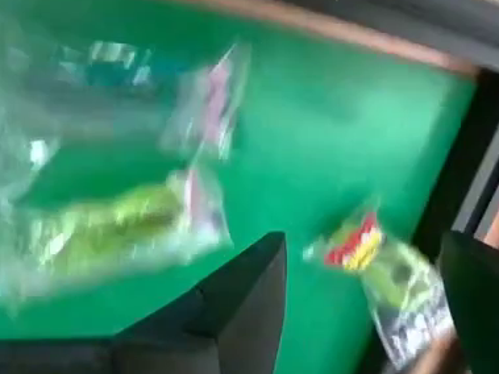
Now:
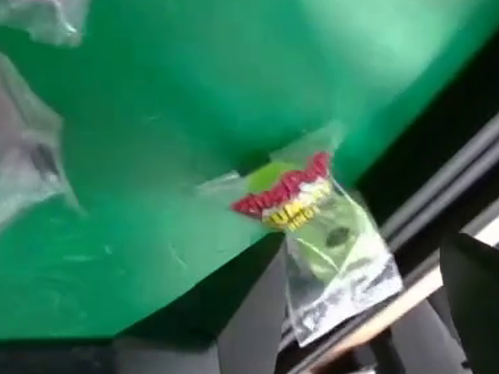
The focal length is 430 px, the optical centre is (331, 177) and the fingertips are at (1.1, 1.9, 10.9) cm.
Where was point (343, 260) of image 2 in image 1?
[406, 288]
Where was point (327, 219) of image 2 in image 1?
[386, 260]
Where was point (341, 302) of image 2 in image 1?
[416, 324]
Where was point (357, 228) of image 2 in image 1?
[412, 267]
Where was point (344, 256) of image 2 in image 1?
[406, 286]
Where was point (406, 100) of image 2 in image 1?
[423, 169]
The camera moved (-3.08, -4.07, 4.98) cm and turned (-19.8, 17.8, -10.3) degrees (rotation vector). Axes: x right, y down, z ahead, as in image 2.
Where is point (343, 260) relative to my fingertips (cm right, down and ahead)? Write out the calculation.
Same point in image 1: (406, 288)
Lens distortion: small
With the camera's turn undone = (406, 288) rotated by (19.8, -17.8, 10.3) degrees = (263, 136)
Parallax in y = 136 - 260 = -124 px
Pixels from centre = 136 - 177 = -41 px
Depth = (focal length · move down - pixels from centre · move ahead) / parallax = (430 · (-4.07) - (-41) · 4.98) / (-124) = (-1750.1 - (-204.18)) / (-124) = -1545.92 / (-124) = 12.5 cm
Right of the camera = (x - centre x) · depth / focal length = (343 - 331) · 12.5 / 430 = 0.3 cm
Down from the camera = (y - centre y) · depth / focal length = (260 - 177) · 12.5 / 430 = 2.4 cm
From the fingertips = (right, down, depth) - fingertips = (0.3, 2.4, 12.5) - (1.1, 1.9, 10.9) = (-0.8, 0.5, 1.6) cm
If I closed now, would that point be between the fingertips? maybe
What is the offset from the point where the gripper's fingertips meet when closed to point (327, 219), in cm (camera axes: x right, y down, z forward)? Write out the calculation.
Same point in image 1: (386, 260)
Lens distortion: small
With the camera's turn undone = (386, 260) rotated by (19.8, -17.8, 10.3) degrees = (248, 106)
Parallax in y = 106 - 219 = -113 px
Pixels from centre = 106 - 177 = -71 px
Depth = (focal length · move down - pixels from centre · move ahead) / parallax = (430 · (-4.07) - (-71) · 4.98) / (-113) = (-1750.1 - (-353.58)) / (-113) = -1396.52 / (-113) = 12.4 cm
Right of the camera = (x - centre x) · depth / focal length = (327 - 331) · 12.4 / 430 = -0.1 cm
Down from the camera = (y - centre y) · depth / focal length = (219 - 177) · 12.4 / 430 = 1.2 cm
From the fingertips = (right, down, depth) - fingertips = (-0.1, 1.2, 12.4) - (1.1, 1.9, 10.9) = (-1.2, -0.7, 1.5) cm
If I closed now, would that point be between the fingertips? no
